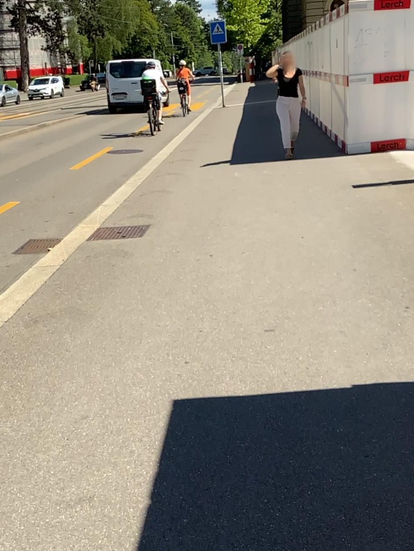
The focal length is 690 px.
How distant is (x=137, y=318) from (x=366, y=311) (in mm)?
1319

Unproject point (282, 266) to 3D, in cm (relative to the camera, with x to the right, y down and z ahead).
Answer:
(53, -6, 483)

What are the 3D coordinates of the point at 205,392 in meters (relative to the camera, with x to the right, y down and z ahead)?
(-0.01, 0.53, 3.14)

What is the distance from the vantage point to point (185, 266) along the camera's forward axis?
16.3ft

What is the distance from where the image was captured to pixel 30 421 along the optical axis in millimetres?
2995

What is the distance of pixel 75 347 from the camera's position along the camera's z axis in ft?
12.3

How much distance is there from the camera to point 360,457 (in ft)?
8.46

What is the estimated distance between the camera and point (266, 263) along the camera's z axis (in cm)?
493

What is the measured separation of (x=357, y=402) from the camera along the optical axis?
2946mm

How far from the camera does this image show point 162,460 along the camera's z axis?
2632 millimetres

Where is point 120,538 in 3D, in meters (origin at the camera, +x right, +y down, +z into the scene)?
(-0.27, 0.83, 2.23)

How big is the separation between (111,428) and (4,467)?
448mm

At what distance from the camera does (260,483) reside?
8.09 ft

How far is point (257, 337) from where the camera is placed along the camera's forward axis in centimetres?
370
